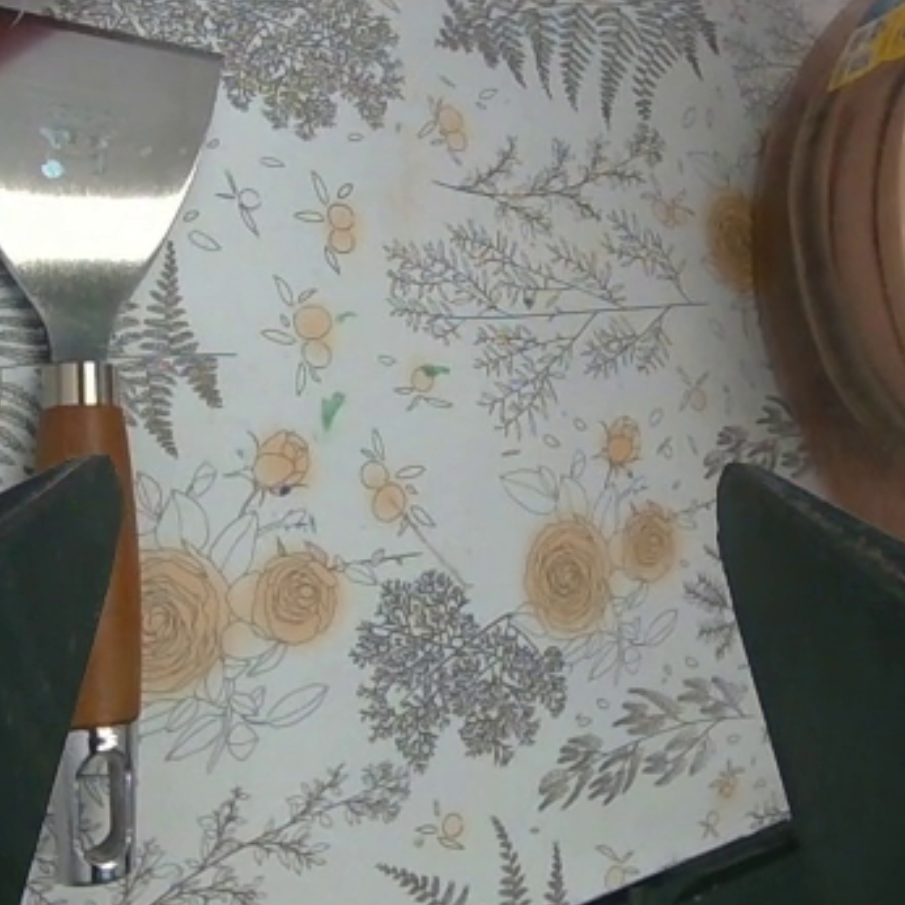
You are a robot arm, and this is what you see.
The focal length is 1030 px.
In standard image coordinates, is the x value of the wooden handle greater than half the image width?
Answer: no
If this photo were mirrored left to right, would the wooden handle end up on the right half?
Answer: yes
